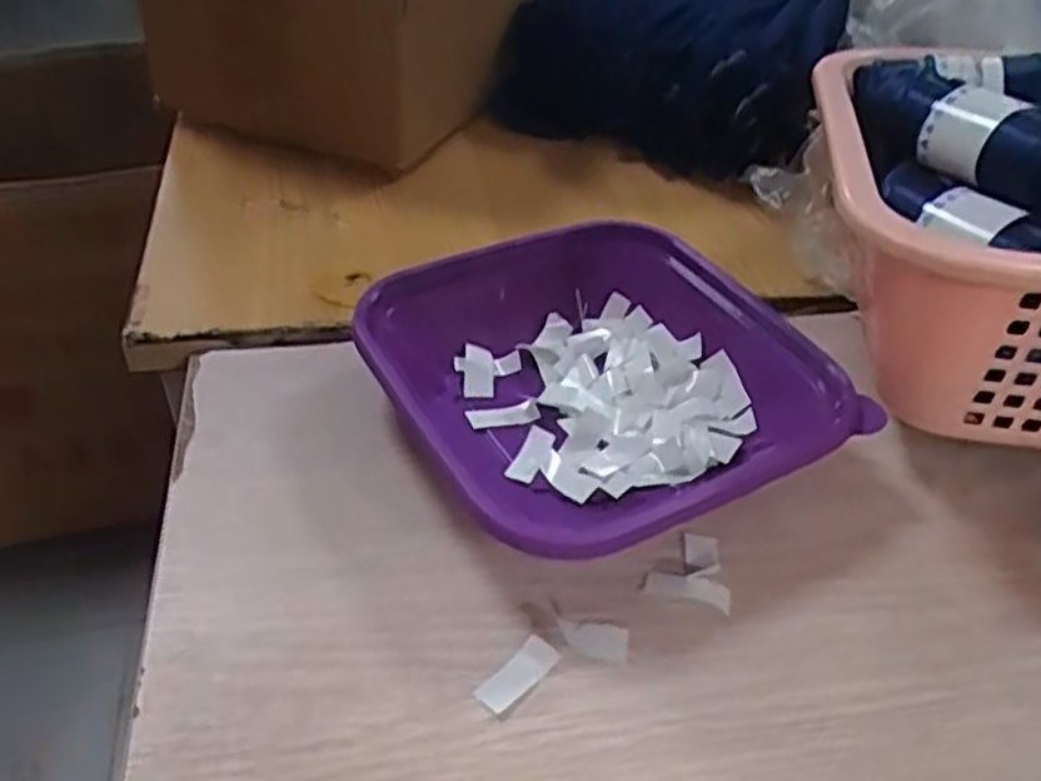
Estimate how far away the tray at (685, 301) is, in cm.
40.8
